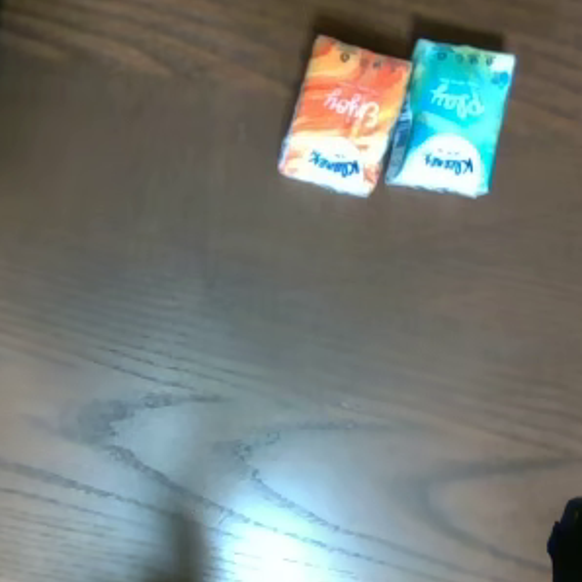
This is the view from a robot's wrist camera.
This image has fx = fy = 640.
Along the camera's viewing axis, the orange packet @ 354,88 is 330 mm out.
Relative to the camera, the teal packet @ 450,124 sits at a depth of 325 mm.
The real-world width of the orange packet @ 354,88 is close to 50 mm.
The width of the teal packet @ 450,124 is 50 mm.
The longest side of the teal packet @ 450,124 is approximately 73 mm.
